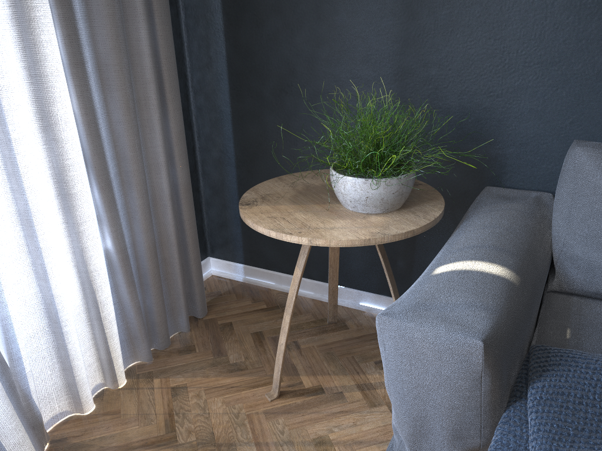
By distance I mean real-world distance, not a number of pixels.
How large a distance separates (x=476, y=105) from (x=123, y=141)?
1.09 metres

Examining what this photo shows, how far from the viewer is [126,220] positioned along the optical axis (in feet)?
5.53

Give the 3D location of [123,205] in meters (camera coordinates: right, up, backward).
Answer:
(-0.57, 0.09, -1.66)

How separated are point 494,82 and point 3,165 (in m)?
1.37

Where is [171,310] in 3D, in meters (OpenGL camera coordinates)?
(-0.48, -0.28, -1.94)

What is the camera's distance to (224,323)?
203 cm

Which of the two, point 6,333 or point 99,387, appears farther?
point 99,387

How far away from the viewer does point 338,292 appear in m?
2.13

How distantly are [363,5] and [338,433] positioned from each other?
132 cm

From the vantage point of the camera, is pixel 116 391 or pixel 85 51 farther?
pixel 116 391

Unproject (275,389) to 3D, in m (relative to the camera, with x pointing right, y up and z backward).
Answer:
(-0.08, -0.49, -1.64)

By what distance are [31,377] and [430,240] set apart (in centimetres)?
132

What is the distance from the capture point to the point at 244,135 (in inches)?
81.2

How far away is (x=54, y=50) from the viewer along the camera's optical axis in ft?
4.29

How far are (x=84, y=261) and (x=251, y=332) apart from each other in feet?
2.31

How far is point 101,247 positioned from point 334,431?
870mm

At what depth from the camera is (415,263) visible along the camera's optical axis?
192 centimetres

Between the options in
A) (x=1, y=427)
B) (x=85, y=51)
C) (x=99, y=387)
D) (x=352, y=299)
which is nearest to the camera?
(x=1, y=427)

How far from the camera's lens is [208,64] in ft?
6.61

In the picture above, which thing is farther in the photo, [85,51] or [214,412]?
[214,412]

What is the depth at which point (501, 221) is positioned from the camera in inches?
53.1

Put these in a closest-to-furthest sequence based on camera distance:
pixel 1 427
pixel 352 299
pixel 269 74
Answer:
1. pixel 1 427
2. pixel 269 74
3. pixel 352 299

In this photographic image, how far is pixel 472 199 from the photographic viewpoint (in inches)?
68.2
